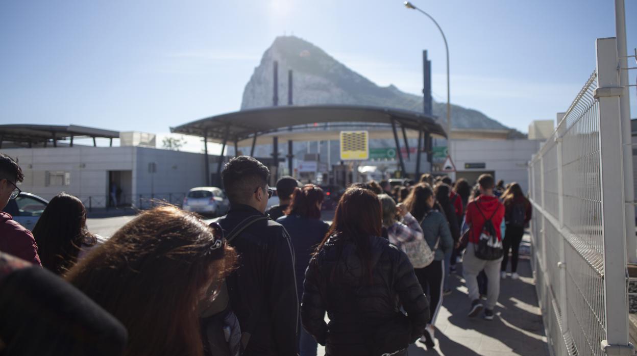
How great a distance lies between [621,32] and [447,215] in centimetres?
539

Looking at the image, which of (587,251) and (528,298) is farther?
(528,298)

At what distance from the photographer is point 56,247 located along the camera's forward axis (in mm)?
2928

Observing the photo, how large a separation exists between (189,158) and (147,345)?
129 feet

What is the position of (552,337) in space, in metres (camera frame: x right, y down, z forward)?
(2.66, 1.81, 5.10)

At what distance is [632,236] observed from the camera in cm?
261

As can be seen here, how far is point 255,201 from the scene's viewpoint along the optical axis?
2.86 metres

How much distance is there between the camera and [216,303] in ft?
6.60

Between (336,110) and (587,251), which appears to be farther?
(336,110)

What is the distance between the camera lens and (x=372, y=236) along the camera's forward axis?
120 inches

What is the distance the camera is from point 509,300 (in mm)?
7504

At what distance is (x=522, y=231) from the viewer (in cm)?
892

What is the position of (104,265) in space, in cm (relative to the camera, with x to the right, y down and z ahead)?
(-57, 23, 118)

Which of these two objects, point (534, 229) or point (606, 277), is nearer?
point (606, 277)

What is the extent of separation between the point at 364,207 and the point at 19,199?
1015 cm

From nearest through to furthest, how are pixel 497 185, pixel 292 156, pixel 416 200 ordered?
pixel 416 200, pixel 497 185, pixel 292 156

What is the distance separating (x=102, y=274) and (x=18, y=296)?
51cm

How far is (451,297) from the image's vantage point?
7.70 m

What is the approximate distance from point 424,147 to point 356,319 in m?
32.7

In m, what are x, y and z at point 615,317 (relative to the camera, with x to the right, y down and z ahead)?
(1.37, 0.65, 2.08)

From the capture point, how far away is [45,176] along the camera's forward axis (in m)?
32.7

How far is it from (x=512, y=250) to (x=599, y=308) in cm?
713

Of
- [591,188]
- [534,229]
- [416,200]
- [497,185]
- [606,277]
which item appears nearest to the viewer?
[606,277]
